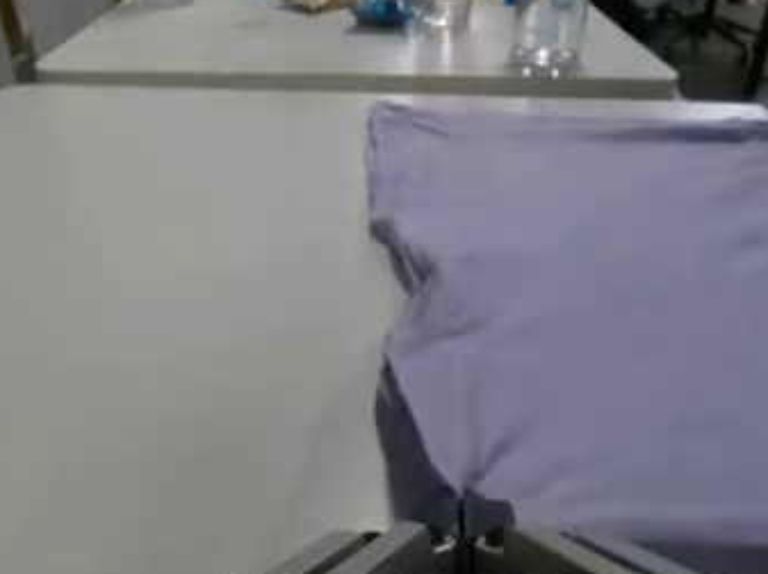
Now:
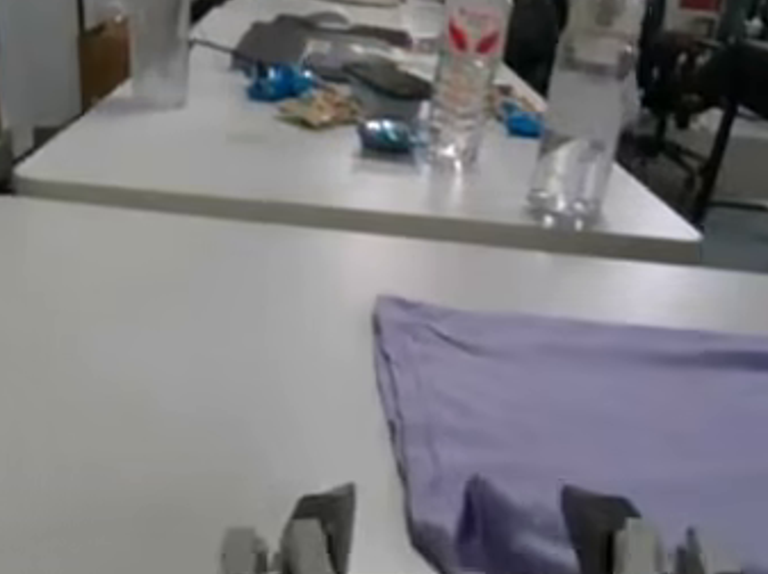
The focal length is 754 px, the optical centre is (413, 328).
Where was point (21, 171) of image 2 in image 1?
[41, 65]
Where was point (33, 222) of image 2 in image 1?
[52, 106]
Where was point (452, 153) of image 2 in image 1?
[444, 23]
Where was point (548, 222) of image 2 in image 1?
[526, 73]
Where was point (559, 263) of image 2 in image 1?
[539, 105]
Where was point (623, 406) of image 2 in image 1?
[562, 211]
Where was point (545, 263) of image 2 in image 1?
[526, 106]
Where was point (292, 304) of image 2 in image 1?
[274, 150]
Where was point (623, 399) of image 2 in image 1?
[563, 205]
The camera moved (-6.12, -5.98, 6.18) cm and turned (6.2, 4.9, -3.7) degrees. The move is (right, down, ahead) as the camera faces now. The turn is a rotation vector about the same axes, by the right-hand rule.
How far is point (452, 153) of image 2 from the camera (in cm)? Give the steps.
Same point in image 1: (444, 23)
Lens distortion: small
Without the rotation = (444, 23) rotated by (-6.2, -4.9, 3.7) degrees = (396, 115)
Shift in x = 396 - 452 = -56 px
Pixels from centre = 396 - 413 = -17 px
Depth = (focal length * move right - pixels from centre * move ahead) / shift = (754 * (-6.12) - (-17) * 6.18) / (-56) = (-4614.48 - (-105.06)) / (-56) = -4509.42 / (-56) = 80.5 cm
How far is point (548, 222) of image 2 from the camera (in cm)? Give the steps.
Same point in image 1: (526, 73)
Lens distortion: small
Without the rotation = (526, 73) rotated by (-6.2, -4.9, 3.7) degrees = (471, 168)
Shift in x = 471 - 548 = -77 px
Pixels from centre = 471 - 413 = 58 px
Depth = (focal length * move right - pixels from centre * move ahead) / shift = (754 * (-6.12) - 58 * 6.18) / (-77) = (-4614.48 - 358.44) / (-77) = -4972.92 / (-77) = 64.6 cm
